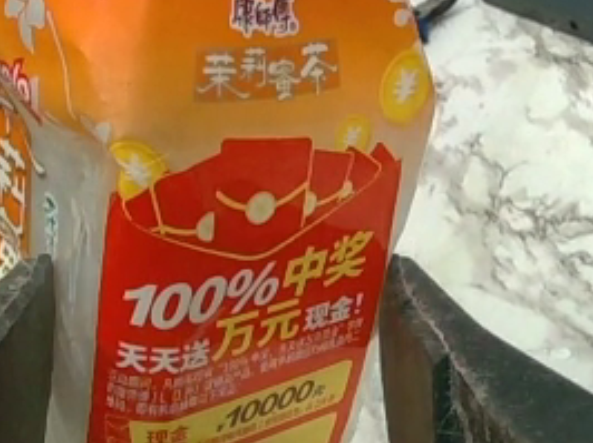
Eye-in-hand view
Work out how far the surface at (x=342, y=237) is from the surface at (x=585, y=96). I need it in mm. 517 mm.
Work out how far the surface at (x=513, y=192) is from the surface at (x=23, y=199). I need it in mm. 485 mm.
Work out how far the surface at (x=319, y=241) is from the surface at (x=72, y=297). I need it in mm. 39 mm.
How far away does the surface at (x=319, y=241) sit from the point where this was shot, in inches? 5.5 in.
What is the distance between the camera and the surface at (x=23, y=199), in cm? 14.5 cm.
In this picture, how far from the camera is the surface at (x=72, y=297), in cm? 13.4 cm.
